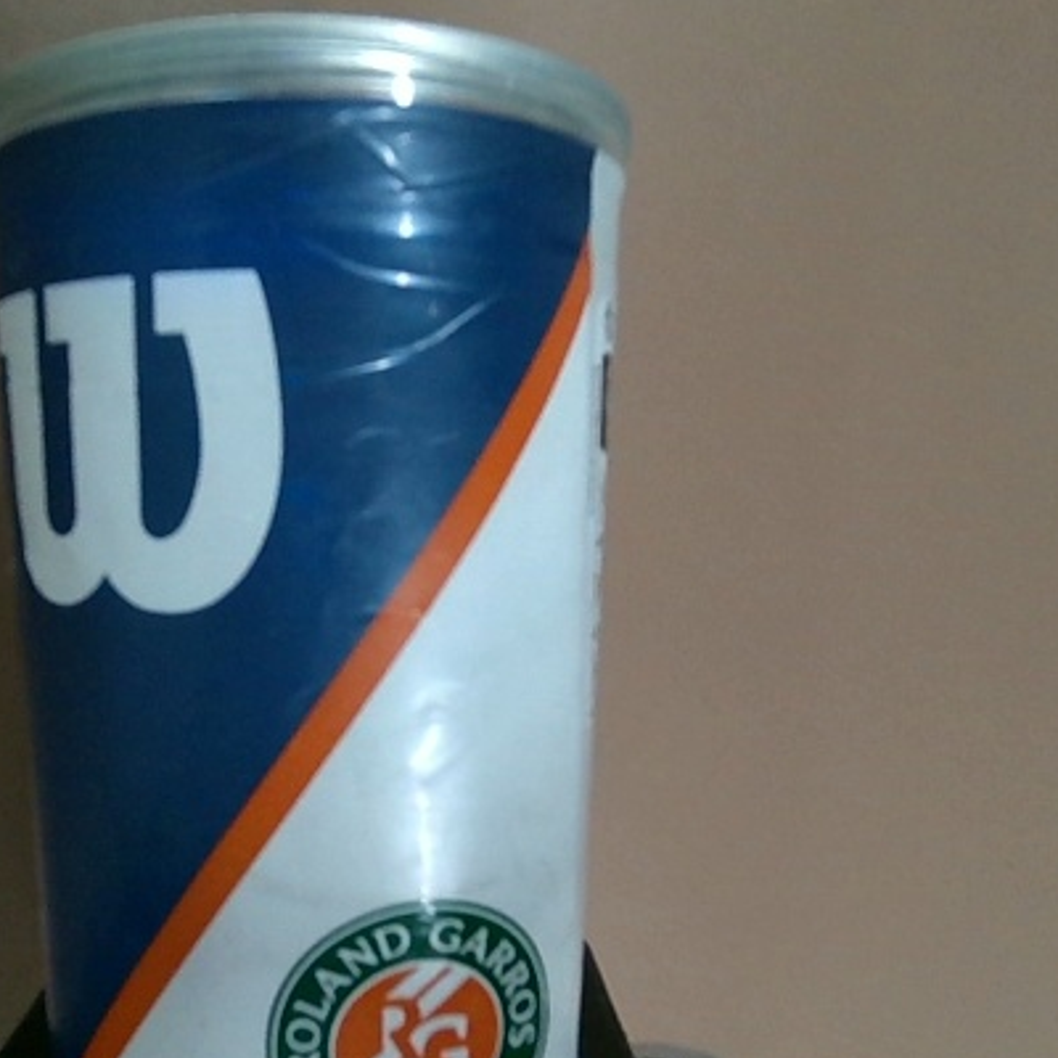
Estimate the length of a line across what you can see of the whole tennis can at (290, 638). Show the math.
Physical size ≈ 5.8 cm
Endpoints: (27, 638), (593, 638)
Size in pixels = 593 − 27 = 566 px
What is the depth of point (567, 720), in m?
0.11
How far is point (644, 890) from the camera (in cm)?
25.2
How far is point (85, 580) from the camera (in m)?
0.10
